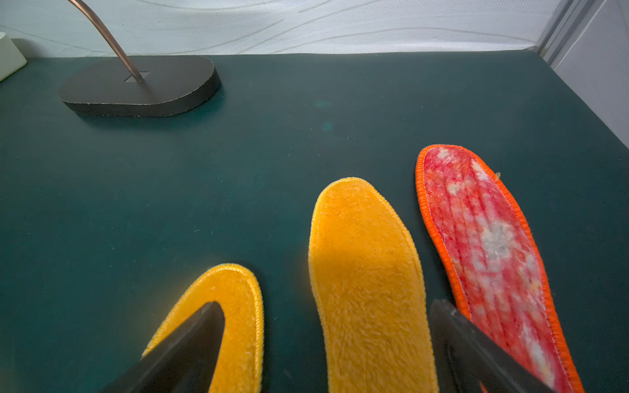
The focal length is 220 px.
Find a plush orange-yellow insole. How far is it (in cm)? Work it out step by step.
Position in the image: (364, 272)
Opposite edges: (313, 296), (423, 281)
Size in pixels = √((423 − 313)² + (296 − 281)²) = 111 px
True size ≈ 7.9 cm
Depth = focal length × true size / size in pixels = 220 × 7.9 / 111 = 15.7 cm
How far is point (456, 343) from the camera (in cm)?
7.8
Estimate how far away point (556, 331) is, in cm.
13.7
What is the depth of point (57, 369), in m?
0.141
